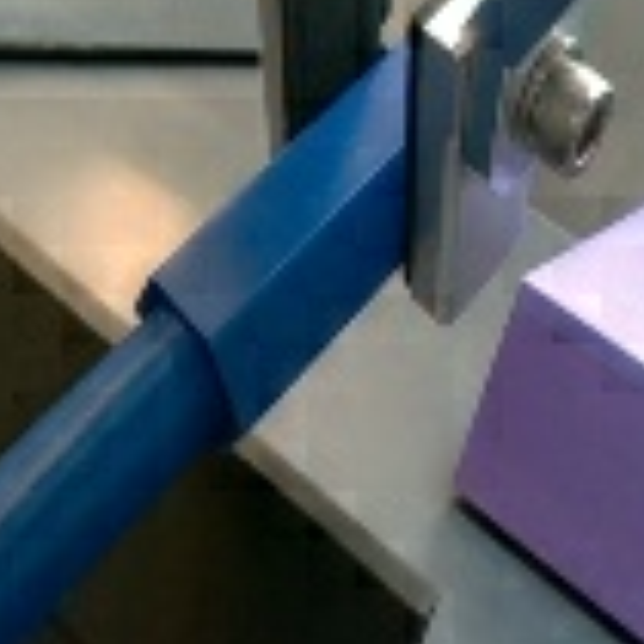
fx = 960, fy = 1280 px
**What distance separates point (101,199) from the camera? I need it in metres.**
0.334m.

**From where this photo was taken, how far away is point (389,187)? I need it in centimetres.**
13.5cm.

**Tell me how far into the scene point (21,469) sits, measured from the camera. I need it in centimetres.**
11.4cm.

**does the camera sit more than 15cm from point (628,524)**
Yes.

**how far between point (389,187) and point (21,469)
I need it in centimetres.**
5.7cm.

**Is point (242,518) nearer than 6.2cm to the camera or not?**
No.

